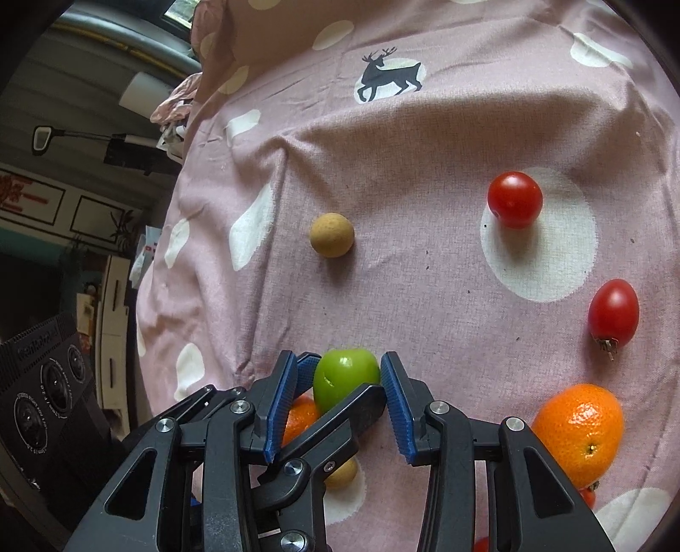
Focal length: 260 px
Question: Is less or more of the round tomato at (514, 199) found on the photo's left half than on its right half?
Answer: less

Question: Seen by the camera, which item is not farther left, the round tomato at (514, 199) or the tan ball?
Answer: the round tomato

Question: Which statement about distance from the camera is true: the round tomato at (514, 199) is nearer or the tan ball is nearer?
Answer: the round tomato is nearer

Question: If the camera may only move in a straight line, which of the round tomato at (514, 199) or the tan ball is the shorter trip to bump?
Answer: the round tomato

